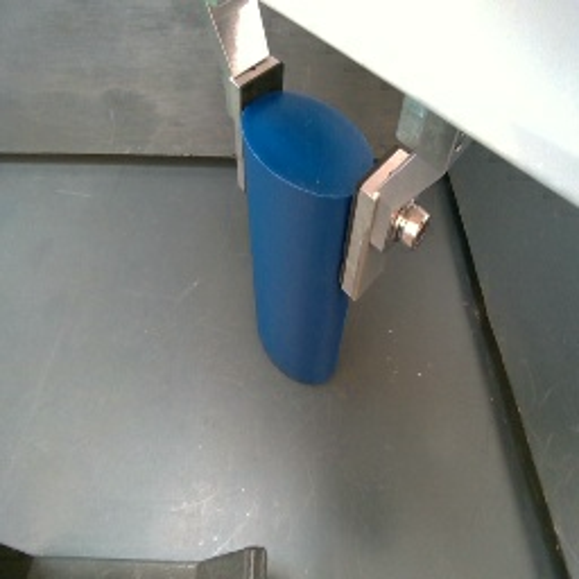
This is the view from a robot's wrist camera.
The point at (x=238, y=498) and the point at (x=87, y=324): which of them is farther from the lens?
Answer: the point at (x=87, y=324)
More than 30 cm between the camera and the point at (x=487, y=265)?
Answer: no
ok so the point at (x=392, y=537) and the point at (x=16, y=277), which one is further away from the camera in this shot
Answer: the point at (x=16, y=277)
Find the depth of the point at (x=532, y=403).
Answer: approx. 16.6 cm
From the camera, how far is the point at (x=14, y=372)?
Answer: approx. 19.8 cm
